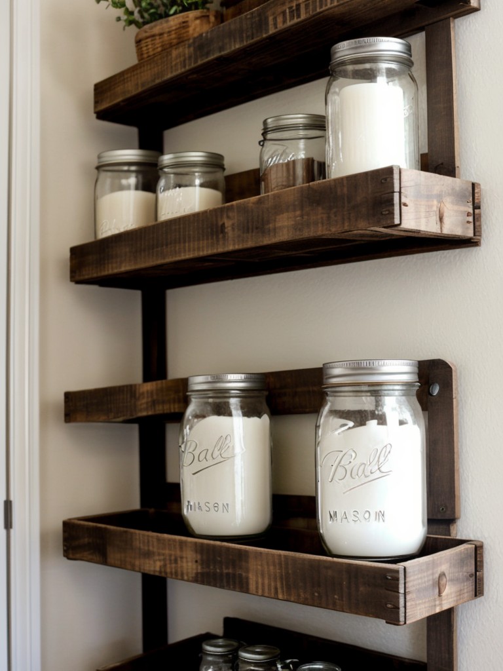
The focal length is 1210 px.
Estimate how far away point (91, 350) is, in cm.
145.8
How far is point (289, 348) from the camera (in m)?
1.32
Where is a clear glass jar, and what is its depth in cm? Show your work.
Position in the image: (370, 459)
Endpoints: (370, 361), (372, 558)
Size in the image = √((372 - 370)² + (558 - 361)²) = 197 px
True size ≈ 17.6 cm
Distance = focal length × true size / size in the image = 1210 × 17.6 / 197 = 108.1 cm
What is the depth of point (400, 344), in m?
1.21
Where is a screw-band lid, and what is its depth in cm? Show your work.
Position in the image: (370, 371)
Endpoints: (323, 373), (418, 369)
Size in the image = √((418 - 323)² + (373 - 369)²) = 95 px
True size ≈ 8.5 cm
Distance = focal length × true size / size in the image = 1210 × 8.5 / 95 = 108.3 cm
